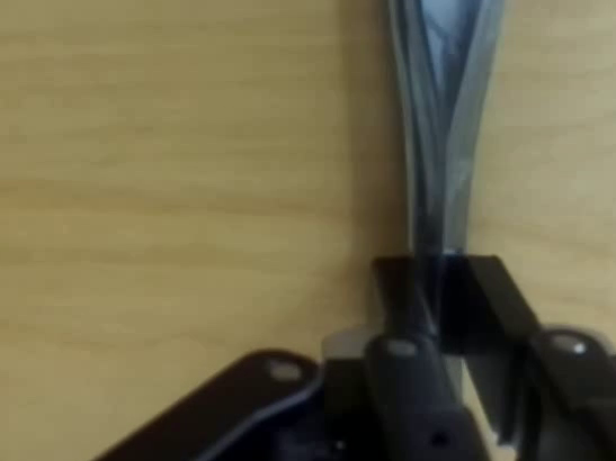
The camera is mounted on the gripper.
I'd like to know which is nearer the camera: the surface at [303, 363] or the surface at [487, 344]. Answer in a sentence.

Depth-wise, of the surface at [303, 363] and the surface at [487, 344], the nearer is the surface at [303, 363].

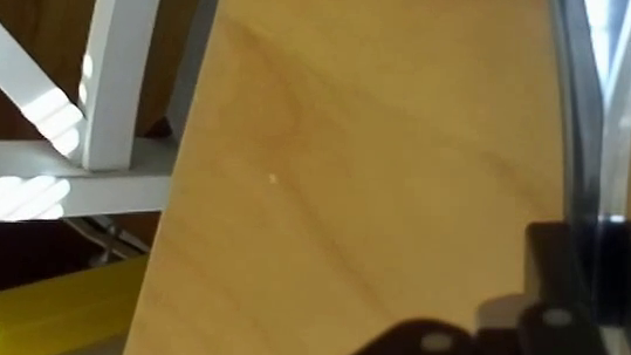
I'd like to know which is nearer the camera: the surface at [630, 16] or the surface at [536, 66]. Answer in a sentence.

Depth-wise, of the surface at [630, 16] and the surface at [536, 66], the nearer is the surface at [630, 16].

